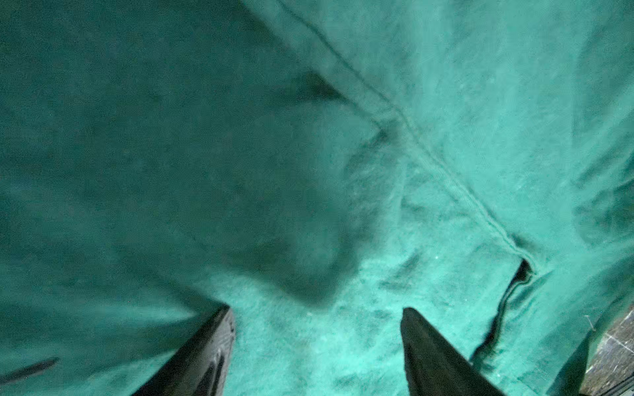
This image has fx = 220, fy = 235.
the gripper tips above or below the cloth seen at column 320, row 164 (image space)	below
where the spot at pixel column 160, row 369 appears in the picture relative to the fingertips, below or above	below
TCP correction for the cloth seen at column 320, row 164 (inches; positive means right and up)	(+0.1, +2.3)
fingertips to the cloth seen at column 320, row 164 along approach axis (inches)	0.7
